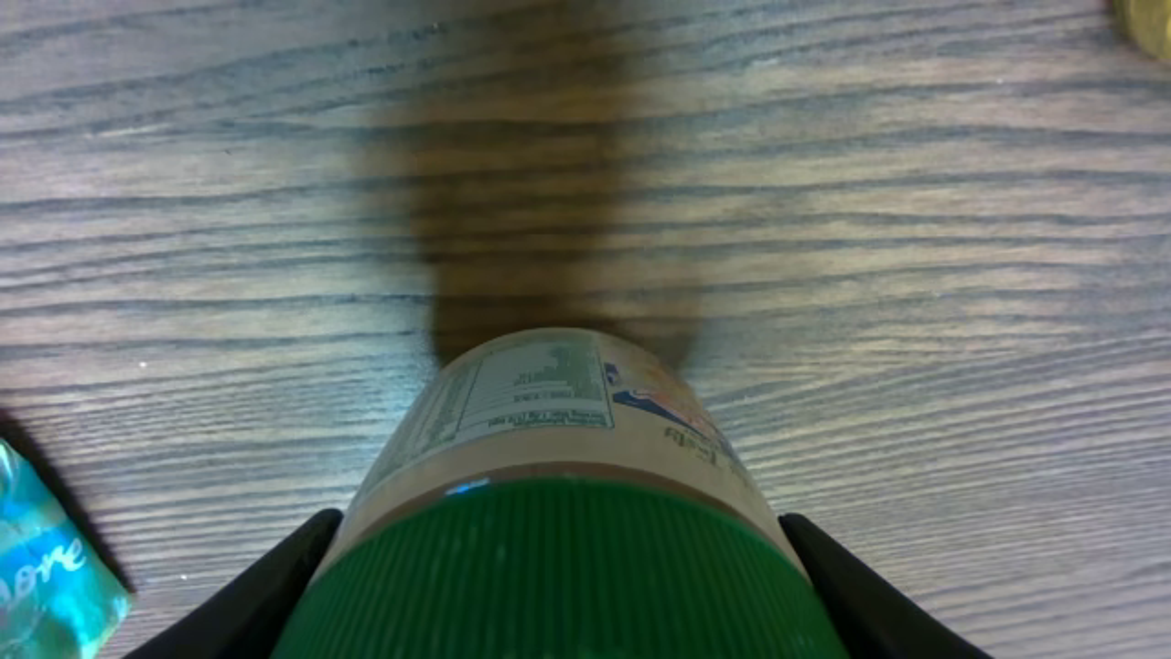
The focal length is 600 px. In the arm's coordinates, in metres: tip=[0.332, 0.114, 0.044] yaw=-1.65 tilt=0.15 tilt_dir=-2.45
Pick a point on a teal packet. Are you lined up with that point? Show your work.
Teal packet: at (63, 594)
Where the gripper would land: (558, 367)
Offset right in the picture ≈ -0.122 m
Offset up in the picture ≈ -0.051 m
Picture right, in the arm's axes = (cos(yaw), sin(yaw)) = (cos(-1.65), sin(-1.65)) = (-0.079, -0.997)
Picture up, in the arm's axes = (-sin(yaw), cos(yaw)) = (0.997, -0.079)
Move = offset right · picture right + offset up · picture up = -0.122 · (-0.079, -0.997) + (-0.051) · (0.997, -0.079) = (-0.041, 0.126) m
Target = tip + move = (0.332, 0.114) + (-0.041, 0.126) = (0.291, 0.240) m
Length of the move = √((-0.041)² + 0.126²) = 0.133 m
Lined up (within 0.02 m)? 0.133 ≥ 0.02, so no
